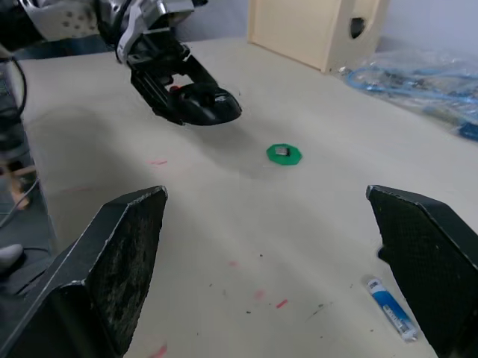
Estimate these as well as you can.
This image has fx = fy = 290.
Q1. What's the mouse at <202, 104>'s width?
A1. Around 1.8 inches, I'd say.

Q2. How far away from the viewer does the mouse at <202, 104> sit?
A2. 11.7 inches or so.

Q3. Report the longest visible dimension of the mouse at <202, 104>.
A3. Best guess, 2.8 inches.

